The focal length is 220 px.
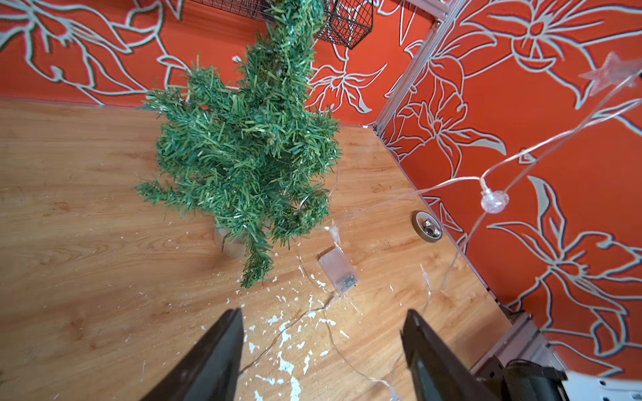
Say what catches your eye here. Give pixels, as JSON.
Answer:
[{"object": "string lights", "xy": [495, 201]}]

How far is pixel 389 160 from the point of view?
2.621ft

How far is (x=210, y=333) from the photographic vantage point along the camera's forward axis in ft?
0.257

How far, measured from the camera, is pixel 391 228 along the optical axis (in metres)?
0.595

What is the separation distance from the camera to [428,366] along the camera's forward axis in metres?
0.074

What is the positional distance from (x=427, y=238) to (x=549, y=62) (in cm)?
47.5

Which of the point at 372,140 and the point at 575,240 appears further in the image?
the point at 372,140

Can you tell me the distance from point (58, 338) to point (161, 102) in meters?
0.298

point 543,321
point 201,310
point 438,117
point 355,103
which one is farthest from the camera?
point 355,103

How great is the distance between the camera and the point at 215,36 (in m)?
0.500

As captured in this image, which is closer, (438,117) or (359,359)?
(359,359)

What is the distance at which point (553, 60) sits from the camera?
514mm

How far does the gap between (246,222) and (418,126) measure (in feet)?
2.477

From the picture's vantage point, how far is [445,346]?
0.074 meters

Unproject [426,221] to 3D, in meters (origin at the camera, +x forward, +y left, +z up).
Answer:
(0.647, -0.292, -0.073)

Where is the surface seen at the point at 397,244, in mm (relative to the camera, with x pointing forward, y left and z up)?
(569, -183, -118)

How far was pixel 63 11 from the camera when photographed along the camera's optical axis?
385 millimetres

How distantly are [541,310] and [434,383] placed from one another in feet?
2.485
